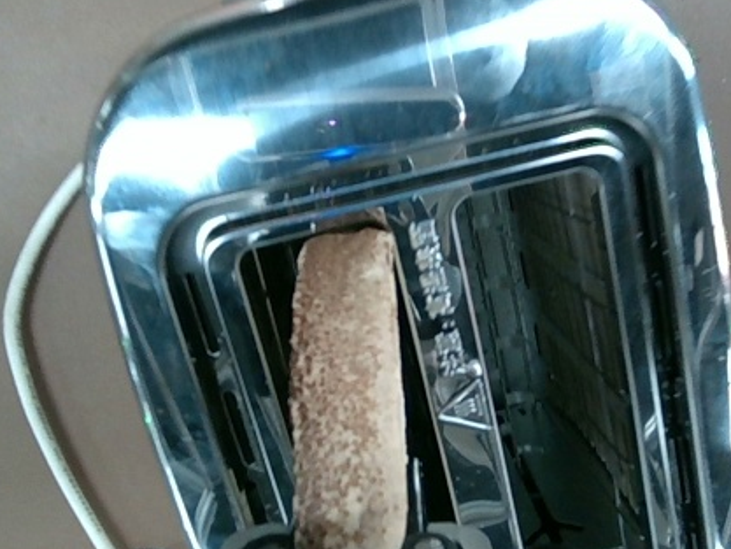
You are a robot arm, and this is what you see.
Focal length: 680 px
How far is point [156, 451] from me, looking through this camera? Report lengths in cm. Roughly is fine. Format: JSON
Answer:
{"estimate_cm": 17}
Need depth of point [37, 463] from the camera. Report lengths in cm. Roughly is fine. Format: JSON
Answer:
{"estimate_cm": 37}
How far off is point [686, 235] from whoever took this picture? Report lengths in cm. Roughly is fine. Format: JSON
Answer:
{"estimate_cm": 16}
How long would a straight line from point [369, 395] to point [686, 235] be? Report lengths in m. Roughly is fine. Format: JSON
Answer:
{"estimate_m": 0.09}
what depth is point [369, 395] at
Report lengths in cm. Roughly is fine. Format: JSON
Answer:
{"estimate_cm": 13}
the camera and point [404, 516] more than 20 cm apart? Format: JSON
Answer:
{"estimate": false}
